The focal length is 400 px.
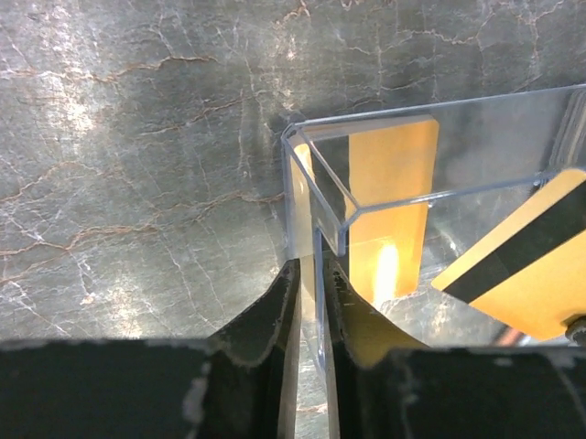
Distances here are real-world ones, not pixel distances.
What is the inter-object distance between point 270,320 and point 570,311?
0.12m

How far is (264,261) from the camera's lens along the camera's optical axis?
0.17m

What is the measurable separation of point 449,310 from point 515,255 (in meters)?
0.11

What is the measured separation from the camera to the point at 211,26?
120mm

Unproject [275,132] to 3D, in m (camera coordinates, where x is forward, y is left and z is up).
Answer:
(0.143, 0.006, 0.031)

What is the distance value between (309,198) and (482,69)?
85 millimetres

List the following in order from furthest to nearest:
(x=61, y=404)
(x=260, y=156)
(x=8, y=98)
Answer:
(x=260, y=156) > (x=8, y=98) > (x=61, y=404)

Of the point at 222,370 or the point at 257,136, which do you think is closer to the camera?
the point at 222,370

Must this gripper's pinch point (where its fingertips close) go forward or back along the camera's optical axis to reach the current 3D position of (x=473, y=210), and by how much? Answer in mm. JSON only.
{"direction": "forward", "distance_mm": 43}

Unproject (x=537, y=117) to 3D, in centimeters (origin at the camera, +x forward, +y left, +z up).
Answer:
(17.1, -11.0, 4.6)

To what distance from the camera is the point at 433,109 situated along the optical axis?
15.4cm

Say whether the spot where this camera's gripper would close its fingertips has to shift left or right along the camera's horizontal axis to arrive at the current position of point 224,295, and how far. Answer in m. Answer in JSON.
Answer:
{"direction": "left", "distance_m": 0.037}

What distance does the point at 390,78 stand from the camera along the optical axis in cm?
14.3

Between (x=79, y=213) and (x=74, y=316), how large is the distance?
0.160 ft

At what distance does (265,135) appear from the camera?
14.3cm

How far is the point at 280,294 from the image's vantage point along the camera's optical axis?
0.11m

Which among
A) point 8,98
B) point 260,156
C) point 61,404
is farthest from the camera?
point 260,156

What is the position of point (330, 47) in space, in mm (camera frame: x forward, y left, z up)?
(132, -13, 58)

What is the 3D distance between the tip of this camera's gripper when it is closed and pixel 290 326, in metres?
0.06

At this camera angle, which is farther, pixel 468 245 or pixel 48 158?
pixel 468 245

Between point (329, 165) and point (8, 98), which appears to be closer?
point (8, 98)

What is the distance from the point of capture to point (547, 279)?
131 millimetres

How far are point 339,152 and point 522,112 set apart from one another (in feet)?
0.29

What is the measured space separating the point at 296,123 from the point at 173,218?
0.188ft

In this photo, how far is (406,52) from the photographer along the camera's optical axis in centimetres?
13.9

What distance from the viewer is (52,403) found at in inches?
1.24

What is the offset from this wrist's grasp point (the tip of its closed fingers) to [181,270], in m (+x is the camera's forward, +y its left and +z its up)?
(0.015, 0.052, -0.002)
